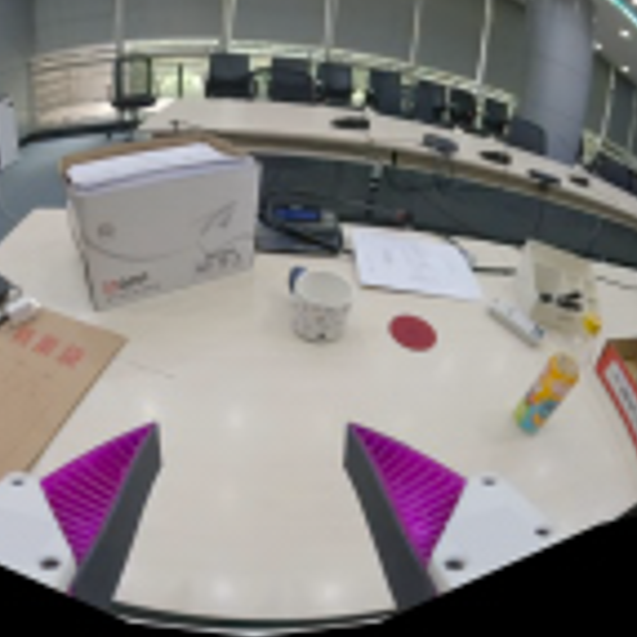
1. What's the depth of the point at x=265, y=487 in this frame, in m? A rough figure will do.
0.43 m
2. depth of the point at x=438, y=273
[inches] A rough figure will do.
33 in
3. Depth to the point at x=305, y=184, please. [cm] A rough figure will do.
225 cm
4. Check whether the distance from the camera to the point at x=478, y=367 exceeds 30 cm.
Yes
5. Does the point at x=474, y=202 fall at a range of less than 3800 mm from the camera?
Yes
